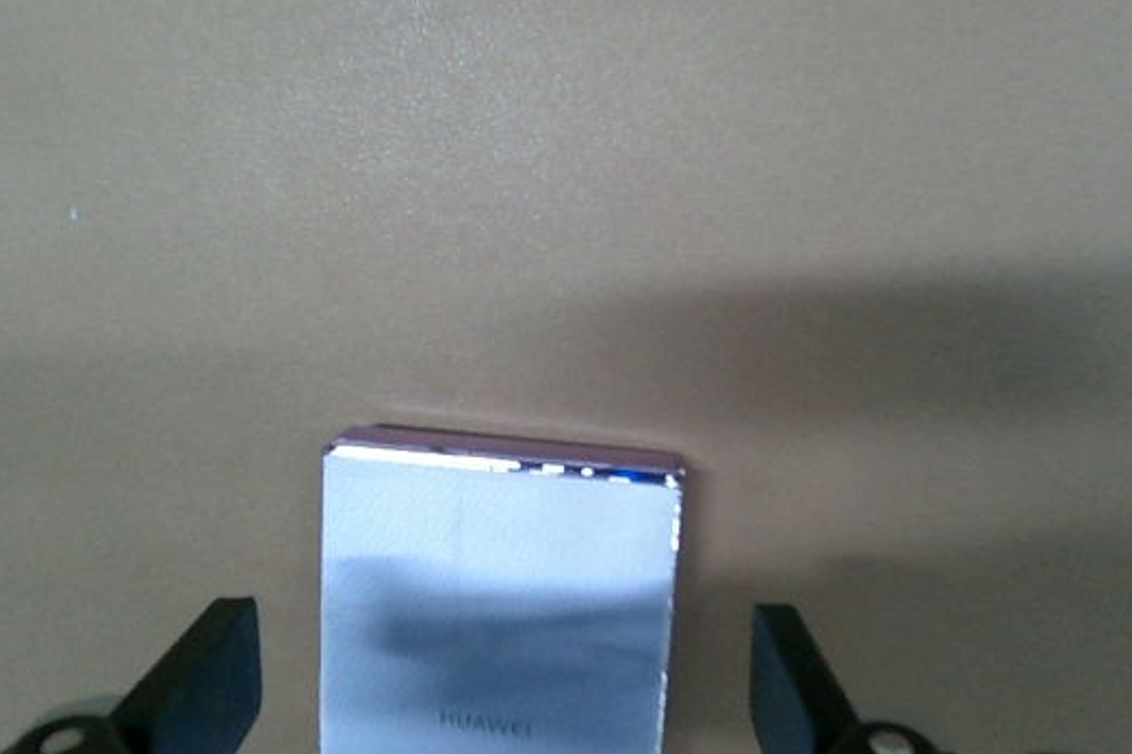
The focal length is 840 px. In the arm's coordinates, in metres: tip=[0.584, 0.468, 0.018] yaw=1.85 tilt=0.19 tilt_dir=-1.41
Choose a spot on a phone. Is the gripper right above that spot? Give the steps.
Phone: at (499, 570)
Going straight down, the gripper lands at: (519, 614)
Gap right in the image: about -0.004 m
Gap up in the image: about 0.009 m
Image right, in the arm's axes = (cos(yaw), sin(yaw)) = (cos(1.85), sin(1.85)) = (-0.276, 0.961)
Image up, in the arm's axes = (-sin(yaw), cos(yaw)) = (-0.961, -0.276)
Move = gap right * image right + gap up * image up = -0.004 * (-0.276, 0.961) + 0.009 * (-0.961, -0.276) = (-0.008, -0.006) m
New position = tip + move = (0.584, 0.468) + (-0.008, -0.006) = (0.576, 0.462) m
Length of the move = sqrt((-0.008)^2 + (-0.006)^2) = 0.010 m
Lined up (within 0.02 m)? 0.010 < 0.02, so yes
